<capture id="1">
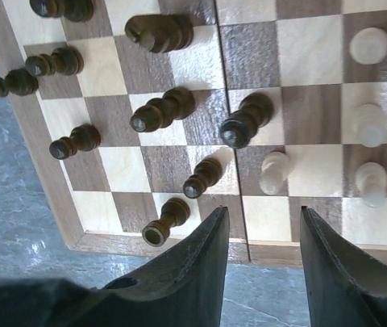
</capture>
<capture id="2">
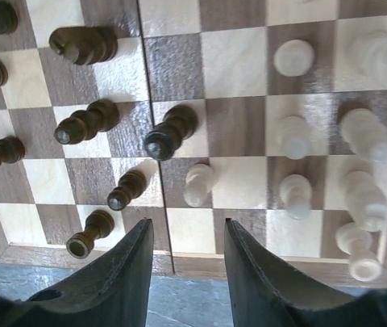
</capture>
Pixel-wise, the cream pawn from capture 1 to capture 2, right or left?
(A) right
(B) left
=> B
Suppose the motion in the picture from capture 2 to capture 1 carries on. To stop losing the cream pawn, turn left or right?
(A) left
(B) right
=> B
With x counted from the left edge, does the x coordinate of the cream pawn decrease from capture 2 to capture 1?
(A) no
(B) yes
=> A
